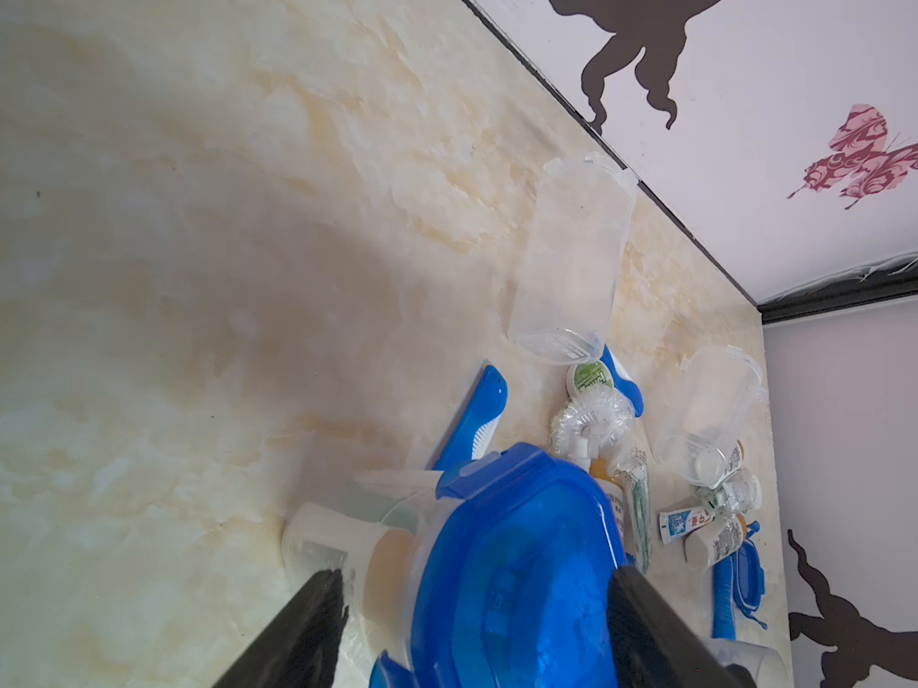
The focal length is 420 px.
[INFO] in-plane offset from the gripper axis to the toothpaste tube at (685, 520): Right 0.230 metres / down 0.261 metres
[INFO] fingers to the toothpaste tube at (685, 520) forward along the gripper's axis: 0.264 metres
